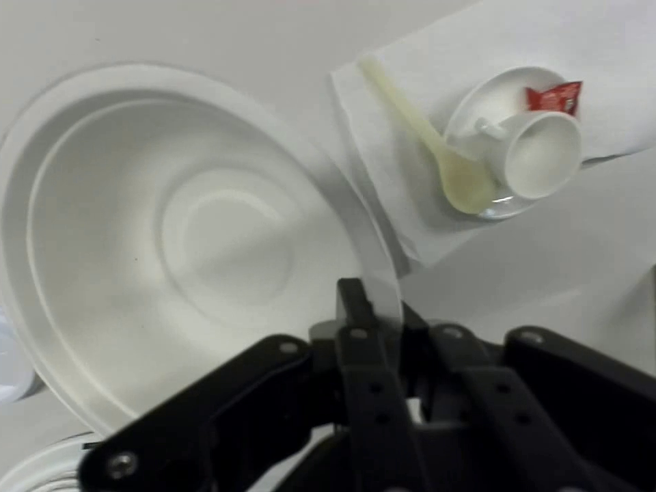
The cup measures 7.0 centimeters across.
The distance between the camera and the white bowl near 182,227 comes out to 20.7 centimeters.
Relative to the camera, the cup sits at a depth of 36.9 centimeters.
